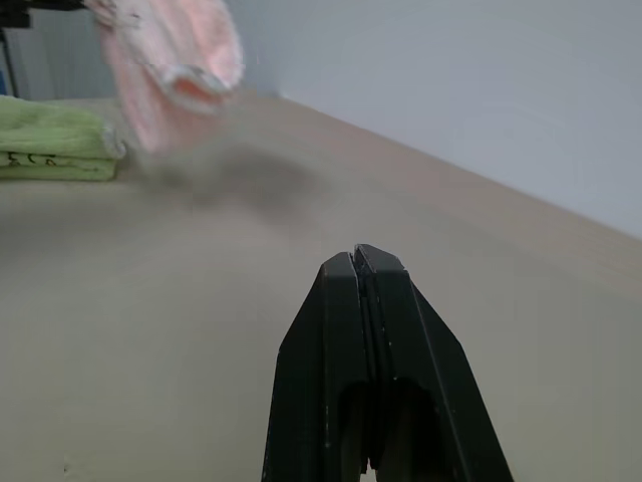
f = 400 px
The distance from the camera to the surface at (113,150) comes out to 0.418 m.
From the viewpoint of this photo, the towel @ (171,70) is 0.270 m away.
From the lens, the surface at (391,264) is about 0.080 m away.
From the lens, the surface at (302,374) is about 0.060 m away.
